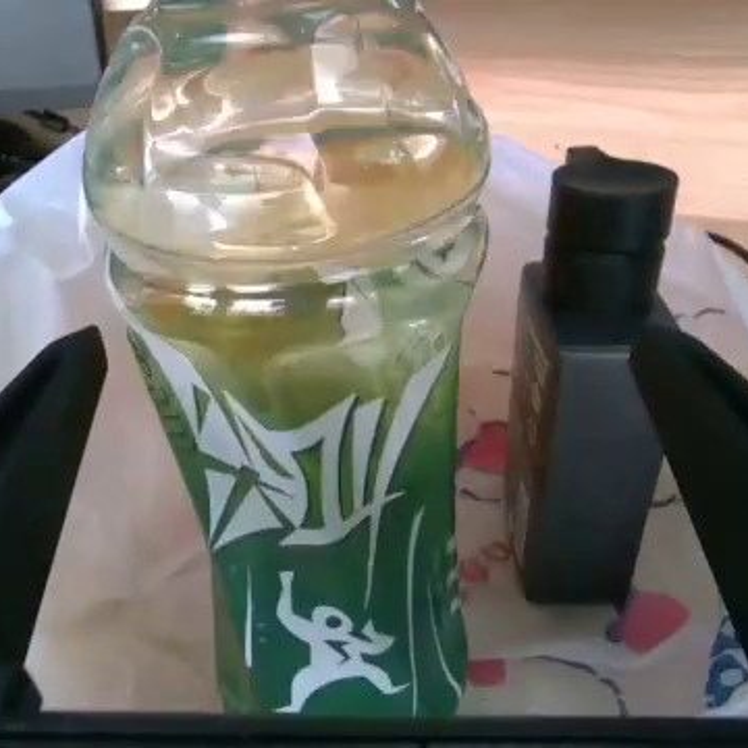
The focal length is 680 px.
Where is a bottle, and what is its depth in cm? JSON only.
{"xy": [586, 453], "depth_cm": 18.3}
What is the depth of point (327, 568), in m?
0.124
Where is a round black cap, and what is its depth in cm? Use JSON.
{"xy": [613, 194], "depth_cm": 16.4}
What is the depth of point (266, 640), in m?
0.137
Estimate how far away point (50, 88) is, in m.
0.475
